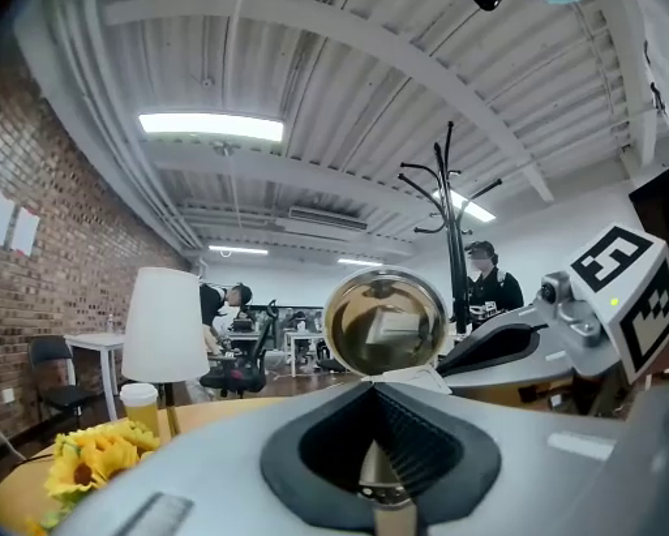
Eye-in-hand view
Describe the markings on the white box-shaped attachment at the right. Black-and-white square fiducial patterns
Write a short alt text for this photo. Wide-angle gripper view of a workshop-like room
camera to pixel (428, 436) distance pls
[metres] Just the number. 0.05
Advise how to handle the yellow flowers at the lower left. Grip gently, avoiding crushing the petals
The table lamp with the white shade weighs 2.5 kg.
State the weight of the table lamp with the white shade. The table lamp weighs 2.5 kg.
